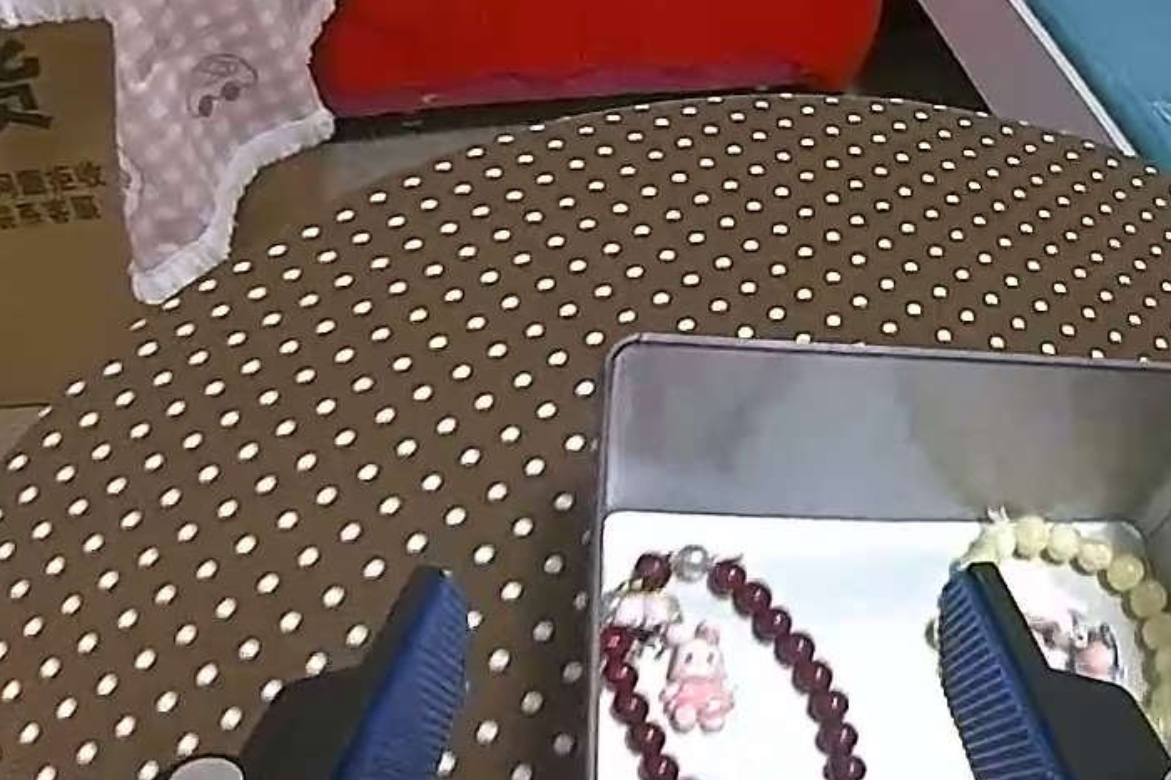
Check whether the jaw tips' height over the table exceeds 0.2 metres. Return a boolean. false
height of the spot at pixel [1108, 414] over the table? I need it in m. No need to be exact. Its height is 0.05 metres.
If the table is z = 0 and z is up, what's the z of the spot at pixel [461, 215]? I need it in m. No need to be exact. Its height is 0.00 metres.
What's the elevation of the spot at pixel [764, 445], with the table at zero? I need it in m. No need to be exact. Its height is 0.04 metres.
